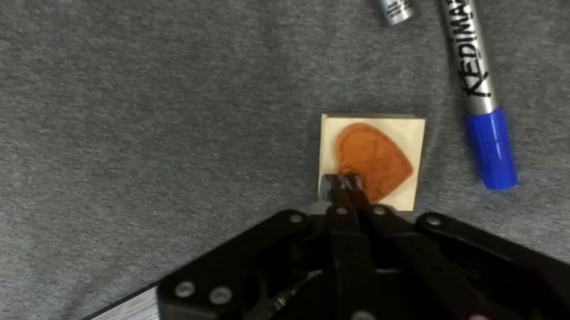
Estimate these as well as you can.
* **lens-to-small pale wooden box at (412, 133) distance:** 16.9 cm
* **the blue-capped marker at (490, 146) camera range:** 17.9 cm
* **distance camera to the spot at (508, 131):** 19.1 cm
